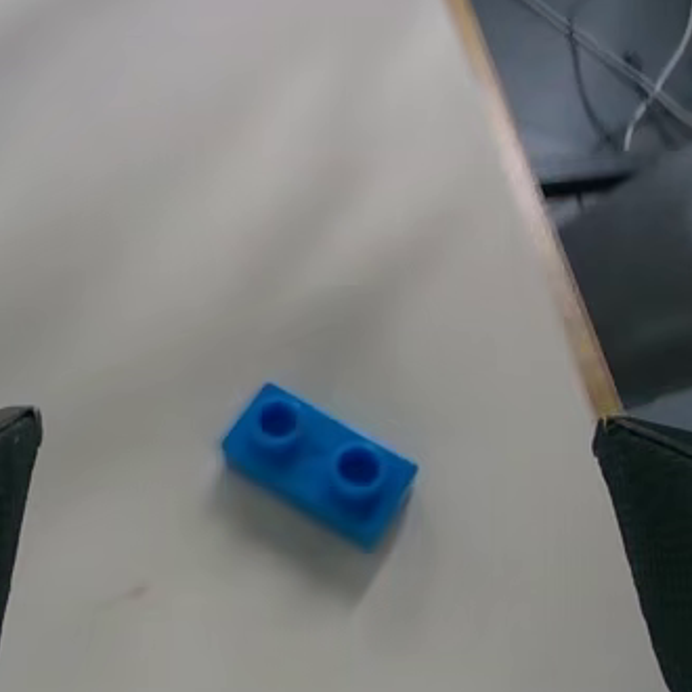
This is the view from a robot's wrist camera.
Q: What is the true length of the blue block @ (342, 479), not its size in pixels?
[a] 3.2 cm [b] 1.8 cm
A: [a] 3.2 cm
